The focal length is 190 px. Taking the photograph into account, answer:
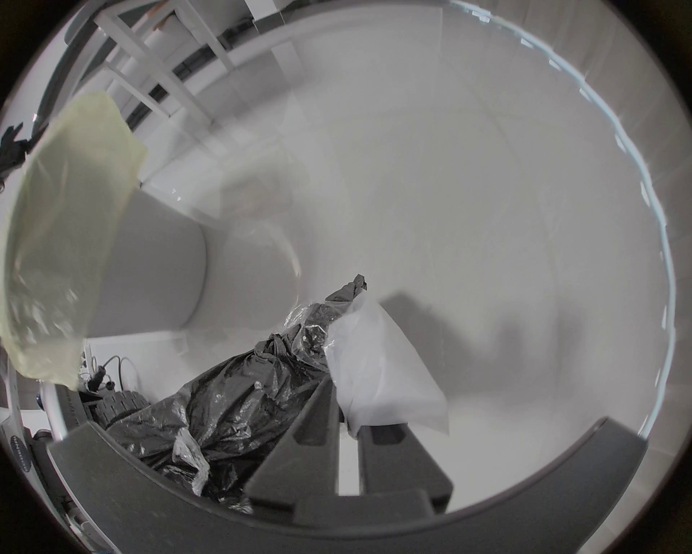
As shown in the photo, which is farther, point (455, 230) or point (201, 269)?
point (201, 269)

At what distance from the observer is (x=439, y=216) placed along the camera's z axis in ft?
0.58

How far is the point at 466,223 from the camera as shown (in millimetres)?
170

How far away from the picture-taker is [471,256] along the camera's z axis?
6.51 inches

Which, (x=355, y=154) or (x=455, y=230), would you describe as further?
(x=355, y=154)

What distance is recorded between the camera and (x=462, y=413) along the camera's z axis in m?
0.15

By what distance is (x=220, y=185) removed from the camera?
0.794 feet

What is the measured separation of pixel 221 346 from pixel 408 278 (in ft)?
0.79

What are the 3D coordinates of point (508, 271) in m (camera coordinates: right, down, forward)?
(0.168, -0.007, 0.156)

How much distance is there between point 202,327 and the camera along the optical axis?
21.5 cm

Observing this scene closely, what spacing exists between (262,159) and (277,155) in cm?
2.5

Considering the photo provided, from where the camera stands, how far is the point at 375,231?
18.7cm

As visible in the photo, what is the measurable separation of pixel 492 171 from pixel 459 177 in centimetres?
4.9

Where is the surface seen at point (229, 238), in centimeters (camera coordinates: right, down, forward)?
(-15.6, -5.2, 22.2)

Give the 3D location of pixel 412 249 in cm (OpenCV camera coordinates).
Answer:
(6.5, -2.8, 17.7)

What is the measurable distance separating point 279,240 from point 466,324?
218mm

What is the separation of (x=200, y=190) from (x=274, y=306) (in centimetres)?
25.4

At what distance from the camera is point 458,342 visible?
0.520ft

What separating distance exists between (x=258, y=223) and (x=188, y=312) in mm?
165

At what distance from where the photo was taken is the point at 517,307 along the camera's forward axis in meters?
0.15

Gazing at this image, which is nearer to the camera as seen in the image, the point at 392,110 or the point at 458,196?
the point at 458,196
